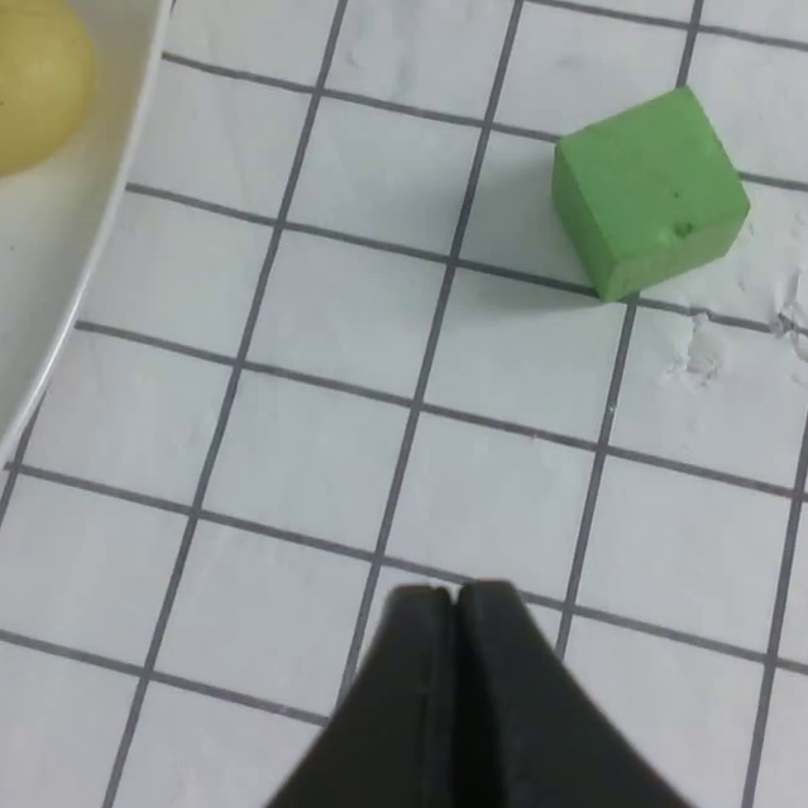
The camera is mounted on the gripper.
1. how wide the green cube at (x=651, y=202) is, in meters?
The breadth of the green cube at (x=651, y=202) is about 0.042 m.
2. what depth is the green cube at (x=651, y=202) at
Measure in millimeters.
The green cube at (x=651, y=202) sits 266 mm from the camera.
